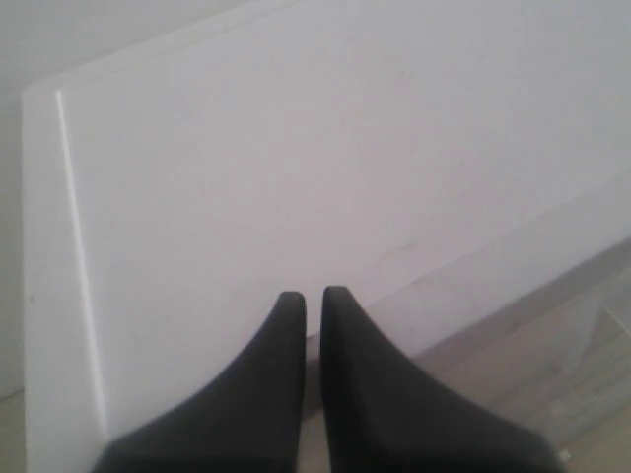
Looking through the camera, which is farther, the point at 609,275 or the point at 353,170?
the point at 353,170

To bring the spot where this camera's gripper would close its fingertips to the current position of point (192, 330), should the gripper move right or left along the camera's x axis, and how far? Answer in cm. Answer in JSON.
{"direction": "left", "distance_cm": 3.9}

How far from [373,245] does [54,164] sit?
0.153m

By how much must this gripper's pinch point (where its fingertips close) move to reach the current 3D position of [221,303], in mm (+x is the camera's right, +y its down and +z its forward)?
(-31, -4, 35)

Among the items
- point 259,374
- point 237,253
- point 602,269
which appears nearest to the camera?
point 259,374

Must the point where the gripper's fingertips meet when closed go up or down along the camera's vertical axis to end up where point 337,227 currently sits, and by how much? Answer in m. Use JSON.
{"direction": "up", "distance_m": 0.027}

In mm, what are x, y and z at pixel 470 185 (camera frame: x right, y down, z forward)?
(55, -10, 170)

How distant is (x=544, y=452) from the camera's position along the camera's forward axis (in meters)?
0.052

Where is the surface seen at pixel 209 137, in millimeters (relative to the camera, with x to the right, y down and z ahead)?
(-47, -35, 221)

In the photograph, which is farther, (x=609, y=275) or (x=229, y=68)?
(x=229, y=68)

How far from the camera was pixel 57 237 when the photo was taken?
185 mm

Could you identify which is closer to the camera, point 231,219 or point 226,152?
point 231,219

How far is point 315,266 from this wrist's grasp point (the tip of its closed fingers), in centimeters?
4.2

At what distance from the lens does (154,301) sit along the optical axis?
0.159 meters

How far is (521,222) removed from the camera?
0.155m

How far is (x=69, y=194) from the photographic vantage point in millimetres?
204

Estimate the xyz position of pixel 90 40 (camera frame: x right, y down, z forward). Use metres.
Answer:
(-0.129, -0.100, 0.282)

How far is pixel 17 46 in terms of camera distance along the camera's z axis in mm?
265

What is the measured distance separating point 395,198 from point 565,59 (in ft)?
0.350

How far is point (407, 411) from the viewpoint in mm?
64

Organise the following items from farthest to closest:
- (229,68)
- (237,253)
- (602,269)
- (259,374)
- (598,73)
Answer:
1. (229,68)
2. (598,73)
3. (237,253)
4. (602,269)
5. (259,374)

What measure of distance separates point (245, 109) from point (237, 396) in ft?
0.595

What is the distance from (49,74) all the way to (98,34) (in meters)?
0.036

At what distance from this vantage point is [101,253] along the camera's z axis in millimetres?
178

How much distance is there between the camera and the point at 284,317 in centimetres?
9.8

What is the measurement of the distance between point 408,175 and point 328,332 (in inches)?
3.87

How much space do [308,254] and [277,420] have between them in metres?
0.102
